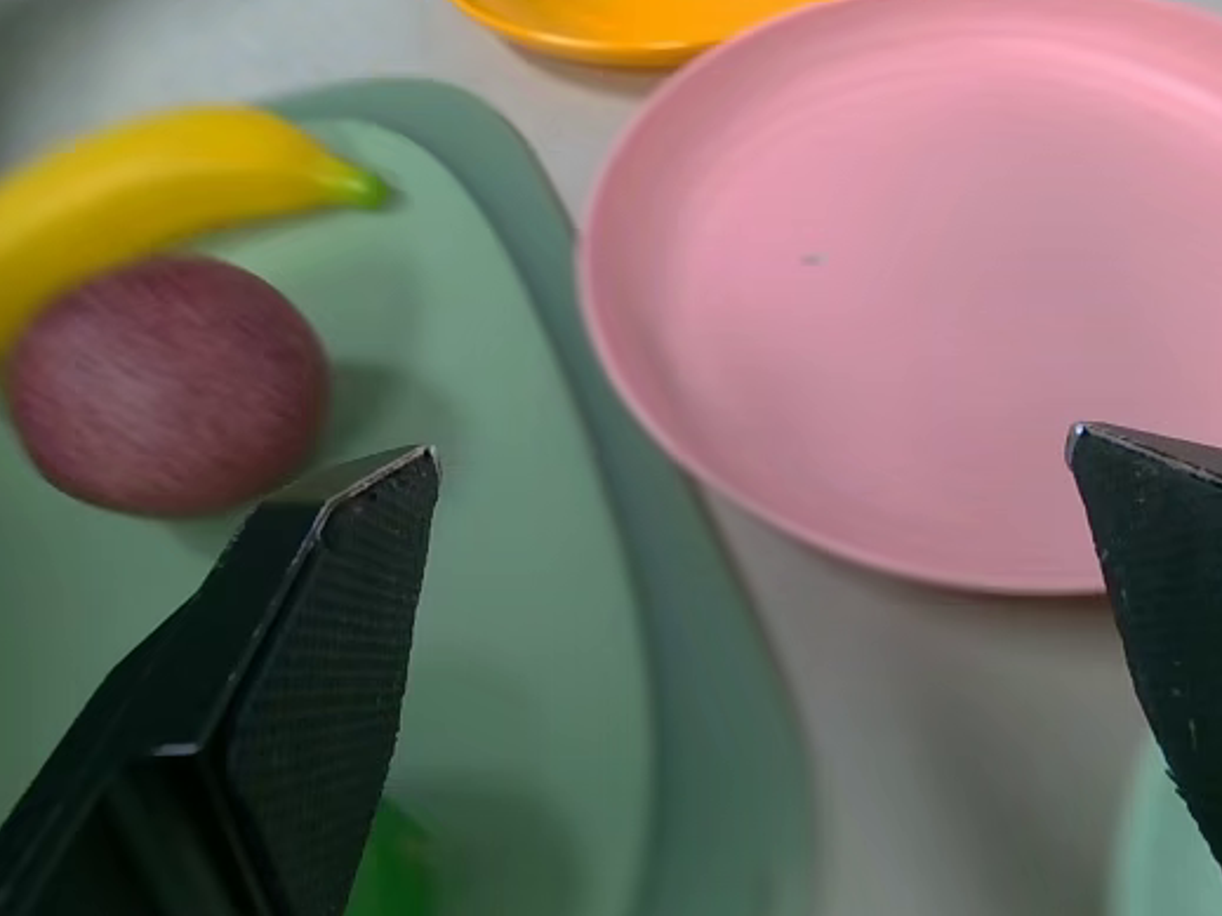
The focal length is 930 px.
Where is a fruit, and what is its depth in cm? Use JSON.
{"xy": [168, 387], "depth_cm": 18.1}
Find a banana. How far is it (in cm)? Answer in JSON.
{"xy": [151, 182], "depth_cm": 25.8}
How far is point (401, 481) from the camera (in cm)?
9.0
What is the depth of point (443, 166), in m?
0.278
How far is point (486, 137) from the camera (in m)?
0.285
